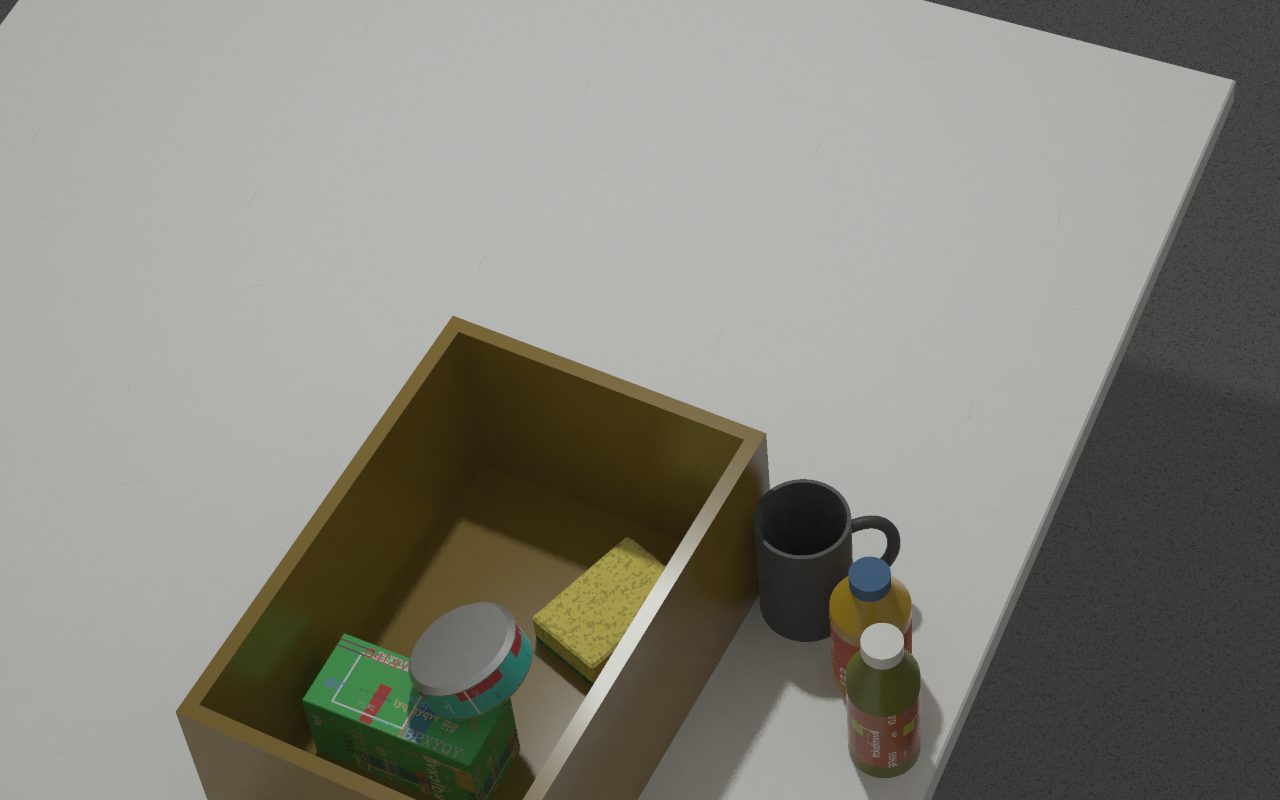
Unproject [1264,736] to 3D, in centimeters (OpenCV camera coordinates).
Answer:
(59.4, 32.0, 297.8)

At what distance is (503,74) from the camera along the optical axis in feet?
8.866

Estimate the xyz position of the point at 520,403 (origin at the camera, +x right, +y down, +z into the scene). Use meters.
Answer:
(-0.090, 0.003, 2.348)

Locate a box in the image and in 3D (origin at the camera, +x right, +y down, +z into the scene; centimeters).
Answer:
(402, 727), at (-16.9, 23.2, 222.2)

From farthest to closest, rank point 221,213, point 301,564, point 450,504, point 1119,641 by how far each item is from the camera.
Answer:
point 1119,641, point 221,213, point 450,504, point 301,564

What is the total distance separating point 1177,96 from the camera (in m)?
2.630

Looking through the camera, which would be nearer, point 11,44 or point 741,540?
point 741,540

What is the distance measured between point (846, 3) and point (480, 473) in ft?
1.897

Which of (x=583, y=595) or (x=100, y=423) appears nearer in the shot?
(x=583, y=595)

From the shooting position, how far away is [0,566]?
2424mm

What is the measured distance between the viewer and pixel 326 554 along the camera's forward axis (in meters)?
2.237

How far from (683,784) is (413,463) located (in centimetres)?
31.1

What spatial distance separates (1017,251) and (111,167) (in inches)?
30.40

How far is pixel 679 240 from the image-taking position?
2.574 meters

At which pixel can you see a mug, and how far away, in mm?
[802, 533], 2334 mm

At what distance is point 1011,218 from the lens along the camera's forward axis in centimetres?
256.3

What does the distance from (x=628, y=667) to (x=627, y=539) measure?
0.233 meters

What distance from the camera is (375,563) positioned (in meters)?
2.321

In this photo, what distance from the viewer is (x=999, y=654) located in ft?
10.025
